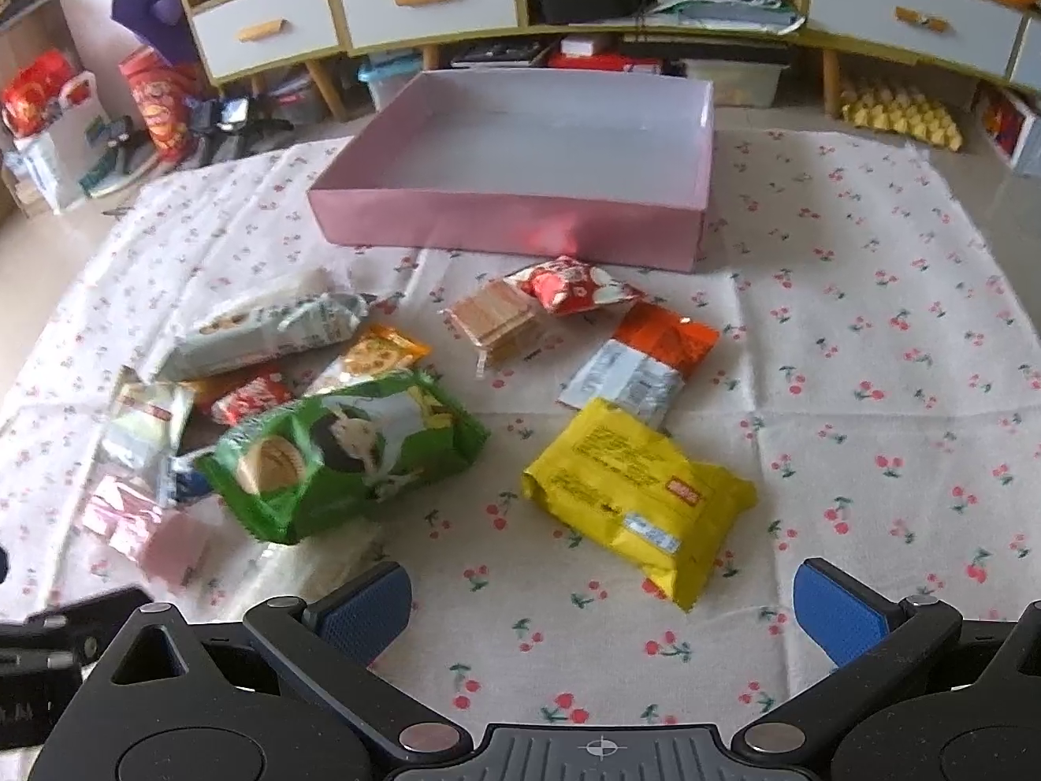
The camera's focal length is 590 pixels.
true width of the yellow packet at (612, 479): 5.2 cm
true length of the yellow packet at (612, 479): 8.3 cm
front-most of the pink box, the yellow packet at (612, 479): the yellow packet
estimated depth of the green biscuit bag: 20.7 cm
